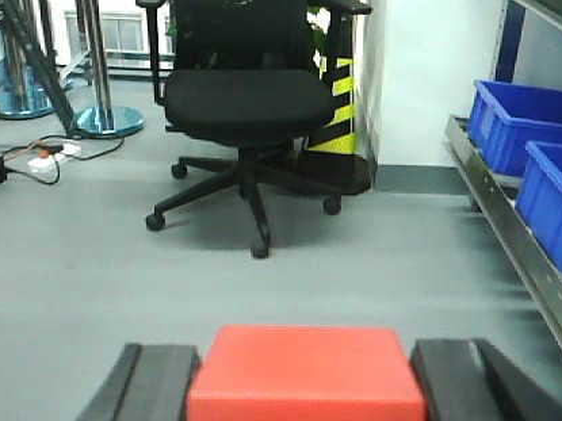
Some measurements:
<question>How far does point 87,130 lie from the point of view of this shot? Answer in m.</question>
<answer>Estimated at 2.79 m.</answer>
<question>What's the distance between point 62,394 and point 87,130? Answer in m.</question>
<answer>It's about 1.53 m.</answer>
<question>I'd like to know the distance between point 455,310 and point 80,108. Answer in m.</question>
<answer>My estimate is 2.04 m.</answer>
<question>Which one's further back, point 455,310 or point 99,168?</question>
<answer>Point 99,168 lies farther out.</answer>
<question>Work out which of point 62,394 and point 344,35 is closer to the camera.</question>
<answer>That would be point 62,394.</answer>
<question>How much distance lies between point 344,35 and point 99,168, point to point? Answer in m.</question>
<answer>About 1.05 m.</answer>
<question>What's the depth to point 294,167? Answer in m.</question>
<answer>It's 2.50 m away.</answer>
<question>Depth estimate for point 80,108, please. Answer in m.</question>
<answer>Depth: 3.09 m.</answer>
